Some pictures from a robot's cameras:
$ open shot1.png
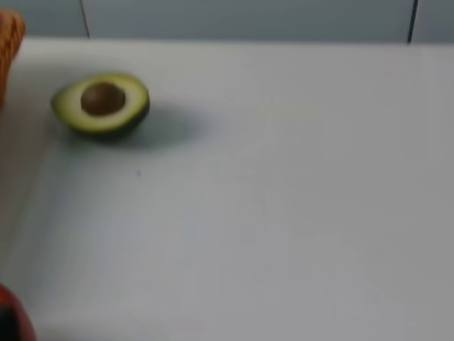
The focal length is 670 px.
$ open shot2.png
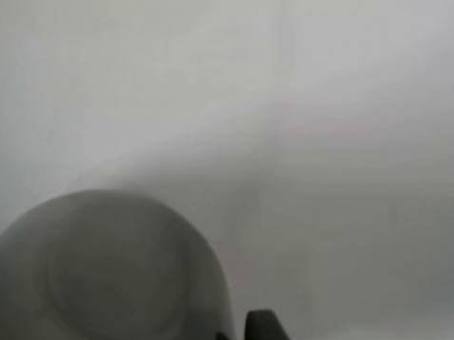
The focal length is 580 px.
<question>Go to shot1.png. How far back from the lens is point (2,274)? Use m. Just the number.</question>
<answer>0.493</answer>
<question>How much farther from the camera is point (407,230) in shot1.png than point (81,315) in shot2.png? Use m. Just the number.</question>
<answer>0.324</answer>
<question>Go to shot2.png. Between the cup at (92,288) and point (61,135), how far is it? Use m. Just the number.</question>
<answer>0.050</answer>
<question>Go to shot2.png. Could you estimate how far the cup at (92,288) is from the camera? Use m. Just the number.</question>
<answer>0.186</answer>
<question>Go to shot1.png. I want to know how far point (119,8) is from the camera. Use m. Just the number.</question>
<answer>0.839</answer>
